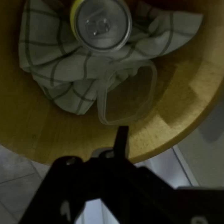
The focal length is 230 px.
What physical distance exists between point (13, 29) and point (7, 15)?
17 millimetres

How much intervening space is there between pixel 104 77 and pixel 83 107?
0.207ft

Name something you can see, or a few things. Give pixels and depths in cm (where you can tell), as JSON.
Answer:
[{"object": "wooden bowl", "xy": [16, 124], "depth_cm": 28.2}, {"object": "checked cloth", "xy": [60, 62], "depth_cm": 28.3}, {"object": "clear bowl", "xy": [129, 96]}, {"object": "can", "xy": [104, 24], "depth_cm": 23.6}]

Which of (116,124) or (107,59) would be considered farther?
(116,124)

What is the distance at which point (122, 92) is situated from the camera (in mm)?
351

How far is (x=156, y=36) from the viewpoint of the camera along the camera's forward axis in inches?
10.24

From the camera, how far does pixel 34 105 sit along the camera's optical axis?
0.305m

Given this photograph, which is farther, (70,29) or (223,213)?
(70,29)

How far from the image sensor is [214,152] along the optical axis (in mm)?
437

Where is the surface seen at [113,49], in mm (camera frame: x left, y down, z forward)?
(-2, -68, 248)

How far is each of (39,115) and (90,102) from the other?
0.218ft

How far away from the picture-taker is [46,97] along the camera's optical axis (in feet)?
1.062

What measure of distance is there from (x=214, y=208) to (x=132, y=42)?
22.0cm

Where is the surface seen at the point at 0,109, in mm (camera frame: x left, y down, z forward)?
(121, -3, 268)

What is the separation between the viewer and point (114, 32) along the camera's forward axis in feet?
0.795

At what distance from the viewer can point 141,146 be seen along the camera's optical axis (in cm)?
33.4

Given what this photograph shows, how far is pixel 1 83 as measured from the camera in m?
0.269

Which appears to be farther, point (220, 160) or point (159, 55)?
point (220, 160)
